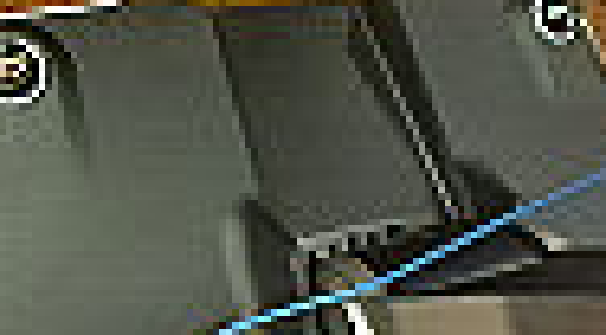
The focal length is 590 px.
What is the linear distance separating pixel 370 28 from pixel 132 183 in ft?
0.988

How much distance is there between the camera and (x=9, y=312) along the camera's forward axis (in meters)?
0.375

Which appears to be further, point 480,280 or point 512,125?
point 512,125

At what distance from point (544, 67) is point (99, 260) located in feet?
1.551

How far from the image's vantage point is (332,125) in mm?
541

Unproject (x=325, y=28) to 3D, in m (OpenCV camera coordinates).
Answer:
(0.020, -0.134, 0.568)

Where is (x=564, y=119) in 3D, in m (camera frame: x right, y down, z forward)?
(0.251, -0.048, 0.615)

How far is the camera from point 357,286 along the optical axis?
377 mm

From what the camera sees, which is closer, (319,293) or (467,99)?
(319,293)

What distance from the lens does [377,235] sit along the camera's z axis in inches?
20.38

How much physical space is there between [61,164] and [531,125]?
1.428ft

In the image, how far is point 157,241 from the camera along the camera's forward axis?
411 mm

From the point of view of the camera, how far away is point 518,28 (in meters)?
0.625

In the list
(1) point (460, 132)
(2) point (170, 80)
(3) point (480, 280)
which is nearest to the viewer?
(3) point (480, 280)

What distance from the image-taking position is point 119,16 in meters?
0.455

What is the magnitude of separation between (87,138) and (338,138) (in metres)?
0.227

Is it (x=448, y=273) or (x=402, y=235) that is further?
(x=402, y=235)

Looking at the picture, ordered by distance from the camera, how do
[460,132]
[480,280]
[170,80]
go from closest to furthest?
[480,280], [170,80], [460,132]

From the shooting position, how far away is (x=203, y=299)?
16.15 inches

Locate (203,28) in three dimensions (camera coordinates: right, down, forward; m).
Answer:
(-0.084, -0.117, 0.483)

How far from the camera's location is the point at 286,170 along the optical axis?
1.700 ft

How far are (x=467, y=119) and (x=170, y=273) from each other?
313mm

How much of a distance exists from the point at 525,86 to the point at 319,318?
13.24 inches
